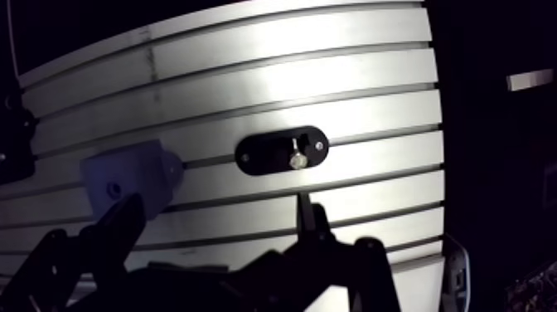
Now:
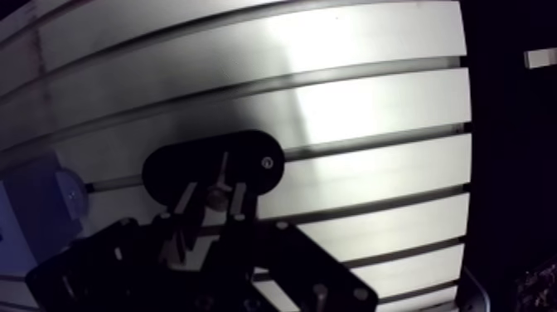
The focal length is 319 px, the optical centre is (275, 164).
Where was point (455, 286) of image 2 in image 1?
[440, 241]
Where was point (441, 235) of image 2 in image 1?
[426, 199]
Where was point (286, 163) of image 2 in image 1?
[329, 147]
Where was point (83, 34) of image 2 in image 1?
[192, 57]
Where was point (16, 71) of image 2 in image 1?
[128, 77]
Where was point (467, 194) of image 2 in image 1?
[442, 171]
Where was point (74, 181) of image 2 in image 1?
[175, 159]
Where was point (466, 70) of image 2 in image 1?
[437, 90]
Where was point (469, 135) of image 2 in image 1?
[441, 132]
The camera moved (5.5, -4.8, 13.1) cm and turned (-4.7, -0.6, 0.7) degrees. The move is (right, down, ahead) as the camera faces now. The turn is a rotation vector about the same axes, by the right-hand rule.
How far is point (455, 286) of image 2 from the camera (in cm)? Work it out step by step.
Match in image 1: (440, 241)
Lens distortion: too large to triangulate
Depth by eye ≈ 25.4 cm
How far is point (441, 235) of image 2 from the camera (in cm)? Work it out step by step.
Match in image 1: (426, 199)
Lens distortion: too large to triangulate
Depth by eye ≈ 23.6 cm
